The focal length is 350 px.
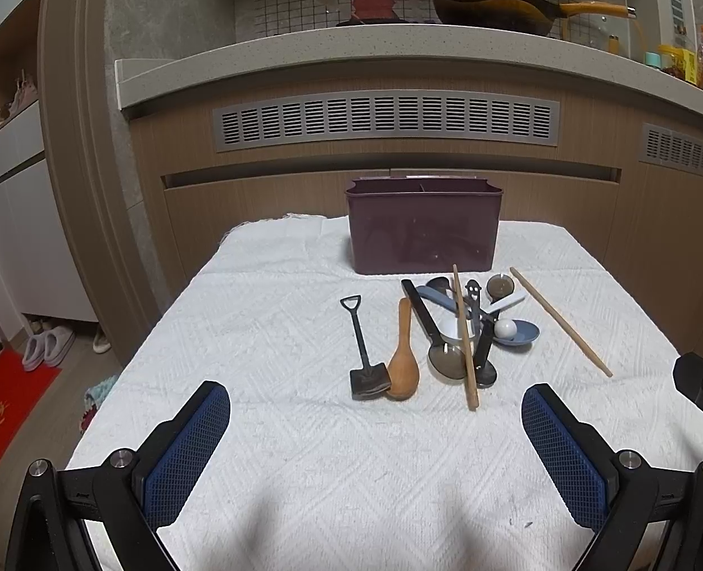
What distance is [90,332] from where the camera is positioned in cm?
117.4

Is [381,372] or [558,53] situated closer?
[381,372]

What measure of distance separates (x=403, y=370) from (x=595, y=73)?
0.55 m

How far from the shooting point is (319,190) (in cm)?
57.3

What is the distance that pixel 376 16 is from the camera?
0.82m

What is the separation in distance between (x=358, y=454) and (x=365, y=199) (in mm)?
269

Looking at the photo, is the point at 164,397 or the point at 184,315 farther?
the point at 184,315

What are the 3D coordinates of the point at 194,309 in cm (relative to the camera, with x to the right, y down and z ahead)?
(-19.2, 2.9, 39.0)

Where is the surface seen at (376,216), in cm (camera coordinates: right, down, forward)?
(2.9, -7.9, 38.9)

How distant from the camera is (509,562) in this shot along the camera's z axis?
0.443ft

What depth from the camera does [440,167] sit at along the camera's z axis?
53.4 centimetres

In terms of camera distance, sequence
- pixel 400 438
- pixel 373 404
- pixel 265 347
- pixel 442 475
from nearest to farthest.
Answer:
pixel 442 475 → pixel 400 438 → pixel 373 404 → pixel 265 347

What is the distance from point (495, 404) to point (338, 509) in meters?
0.14

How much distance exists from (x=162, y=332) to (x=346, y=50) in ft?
1.50

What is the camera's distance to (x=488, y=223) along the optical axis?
1.261ft

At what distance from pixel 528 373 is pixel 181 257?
67.0 cm

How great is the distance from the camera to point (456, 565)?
0.466ft

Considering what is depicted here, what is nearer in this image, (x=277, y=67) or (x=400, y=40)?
(x=400, y=40)

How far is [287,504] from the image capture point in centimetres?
18.8

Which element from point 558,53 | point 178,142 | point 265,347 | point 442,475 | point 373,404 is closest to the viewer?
point 442,475

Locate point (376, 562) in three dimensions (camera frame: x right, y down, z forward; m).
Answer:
(0.011, 0.158, 0.151)

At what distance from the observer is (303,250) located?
50.1 cm

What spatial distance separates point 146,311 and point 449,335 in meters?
0.61
